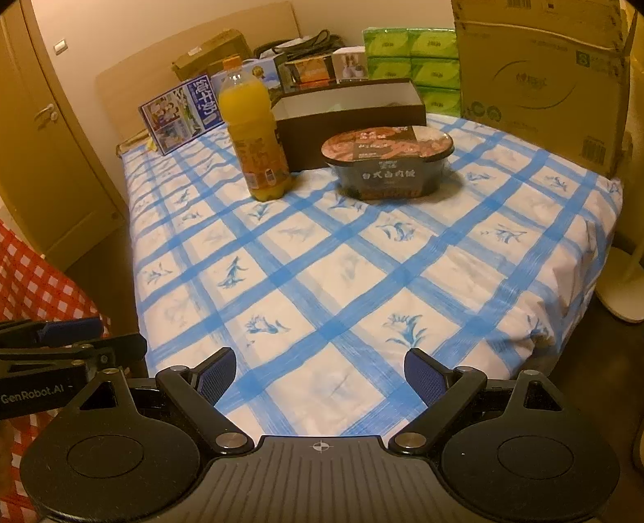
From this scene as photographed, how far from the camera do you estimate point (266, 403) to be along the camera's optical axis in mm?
287

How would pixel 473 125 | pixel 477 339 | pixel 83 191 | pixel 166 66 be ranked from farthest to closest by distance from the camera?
pixel 83 191 > pixel 166 66 > pixel 473 125 > pixel 477 339

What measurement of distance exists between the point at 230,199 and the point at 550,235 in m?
0.583

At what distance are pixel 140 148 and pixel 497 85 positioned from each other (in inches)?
57.40

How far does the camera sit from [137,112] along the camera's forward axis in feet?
4.674

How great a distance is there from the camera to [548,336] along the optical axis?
282 mm

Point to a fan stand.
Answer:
(625, 282)

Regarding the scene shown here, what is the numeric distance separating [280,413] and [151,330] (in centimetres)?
24.5

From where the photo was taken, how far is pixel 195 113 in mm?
993

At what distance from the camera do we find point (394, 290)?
1.174ft

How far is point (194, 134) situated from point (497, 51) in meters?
1.030

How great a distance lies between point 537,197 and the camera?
16.46 inches

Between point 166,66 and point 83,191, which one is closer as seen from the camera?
point 166,66

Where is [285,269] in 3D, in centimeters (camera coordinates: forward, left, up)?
(42.4, 5.1, -1.1)

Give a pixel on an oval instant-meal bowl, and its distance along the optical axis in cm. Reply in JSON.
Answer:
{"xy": [388, 162], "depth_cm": 42.3}

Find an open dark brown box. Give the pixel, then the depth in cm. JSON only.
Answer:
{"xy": [354, 115], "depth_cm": 51.2}

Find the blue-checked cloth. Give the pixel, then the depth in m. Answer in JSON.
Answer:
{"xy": [354, 274], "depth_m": 0.390}

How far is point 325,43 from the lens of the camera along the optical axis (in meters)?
1.423

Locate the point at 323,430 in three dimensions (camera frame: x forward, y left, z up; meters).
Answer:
(0.256, -0.002, -0.158)

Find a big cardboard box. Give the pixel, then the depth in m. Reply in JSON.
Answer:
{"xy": [542, 78], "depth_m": 0.417}

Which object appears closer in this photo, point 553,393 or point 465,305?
point 553,393

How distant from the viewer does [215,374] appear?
0.107m
